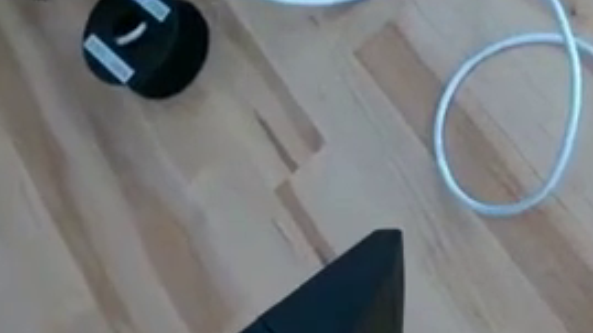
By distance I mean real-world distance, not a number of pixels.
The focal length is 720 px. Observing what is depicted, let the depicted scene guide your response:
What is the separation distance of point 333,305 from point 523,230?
0.302 m

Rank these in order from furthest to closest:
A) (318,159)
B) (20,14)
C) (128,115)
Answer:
1. (20,14)
2. (128,115)
3. (318,159)

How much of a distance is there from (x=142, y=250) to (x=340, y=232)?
0.127 metres

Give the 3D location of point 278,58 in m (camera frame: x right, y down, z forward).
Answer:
(-0.008, -0.064, 0.435)

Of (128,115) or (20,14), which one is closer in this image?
(128,115)

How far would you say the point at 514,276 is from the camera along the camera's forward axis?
35.8cm

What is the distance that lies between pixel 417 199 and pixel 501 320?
7.8cm

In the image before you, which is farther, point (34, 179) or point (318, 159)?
point (34, 179)

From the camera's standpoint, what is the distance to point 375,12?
41.2cm

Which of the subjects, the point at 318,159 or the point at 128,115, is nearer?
the point at 318,159

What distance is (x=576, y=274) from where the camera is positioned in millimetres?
344

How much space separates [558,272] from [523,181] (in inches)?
1.98

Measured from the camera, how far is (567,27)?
14.23 inches

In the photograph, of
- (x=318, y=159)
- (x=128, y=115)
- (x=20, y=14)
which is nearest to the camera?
(x=318, y=159)

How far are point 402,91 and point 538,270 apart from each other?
12.4 centimetres

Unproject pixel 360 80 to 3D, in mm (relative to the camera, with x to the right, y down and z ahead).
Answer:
(38, -49, 411)

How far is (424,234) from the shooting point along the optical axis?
1.253ft

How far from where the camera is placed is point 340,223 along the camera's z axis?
403 millimetres

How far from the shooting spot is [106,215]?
472 mm

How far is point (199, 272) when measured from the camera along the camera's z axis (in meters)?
0.438

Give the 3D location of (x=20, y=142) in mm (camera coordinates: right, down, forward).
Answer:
(-174, -17, 514)

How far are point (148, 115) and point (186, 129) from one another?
30mm

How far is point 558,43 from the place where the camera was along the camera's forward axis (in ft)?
1.192
